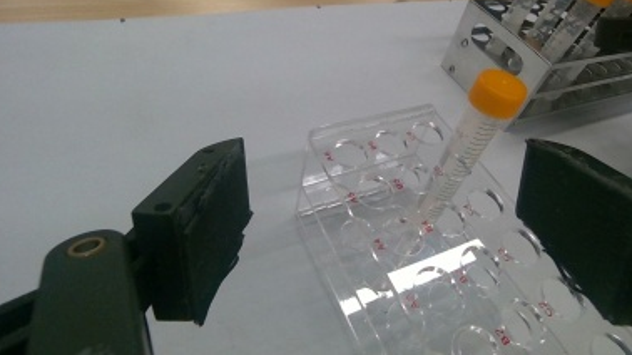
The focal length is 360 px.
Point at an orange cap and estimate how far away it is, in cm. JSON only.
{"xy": [497, 91], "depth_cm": 14.3}
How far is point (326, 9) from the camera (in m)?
0.420
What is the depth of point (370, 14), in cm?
43.1
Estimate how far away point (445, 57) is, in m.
0.370
